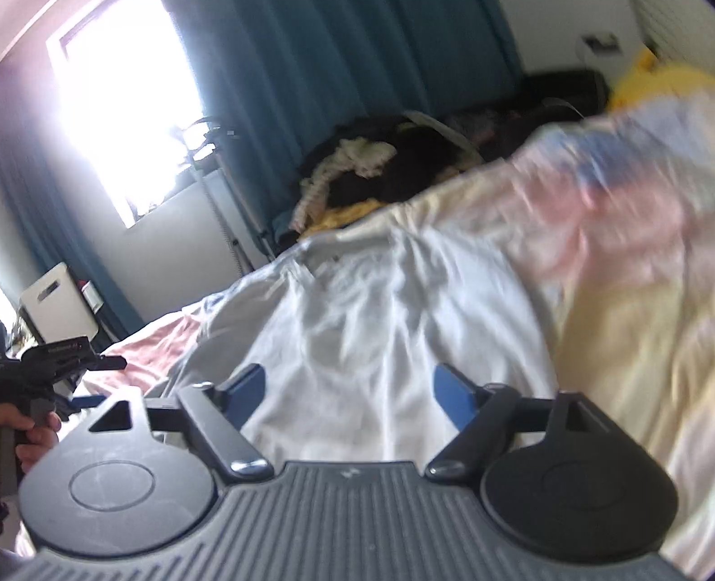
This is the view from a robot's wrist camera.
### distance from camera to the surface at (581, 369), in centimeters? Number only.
21.9

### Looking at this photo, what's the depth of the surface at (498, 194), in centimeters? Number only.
51.3

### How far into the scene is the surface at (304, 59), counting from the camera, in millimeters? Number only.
1298

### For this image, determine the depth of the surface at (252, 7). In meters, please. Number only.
1.108

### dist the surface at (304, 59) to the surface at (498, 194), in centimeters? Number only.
130.3

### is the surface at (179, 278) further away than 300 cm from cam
Nope

